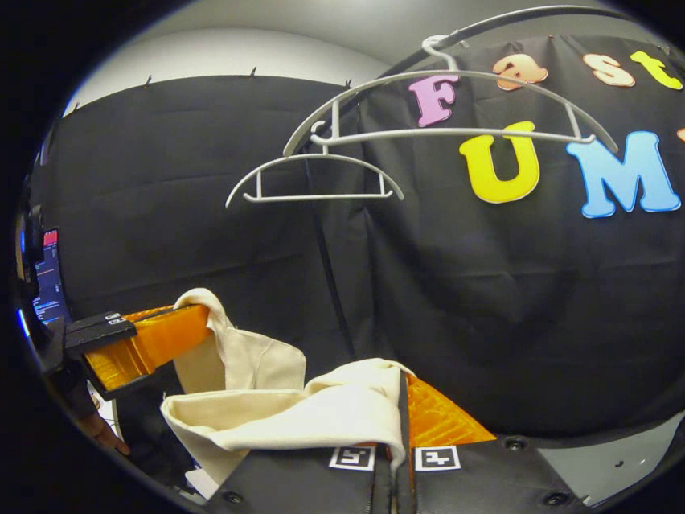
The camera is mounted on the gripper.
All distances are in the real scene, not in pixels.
distance from pixel 424,179 to pixel 364,339 is roughly 82.0 centimeters
In this image, the depth of pixel 210,225 is roughly 88.4 centimeters.
Of pixel 554,204 and pixel 424,223, the more remote from the camera is pixel 424,223.
The picture puts pixel 414,293 at a depth of 98.6 centimeters.
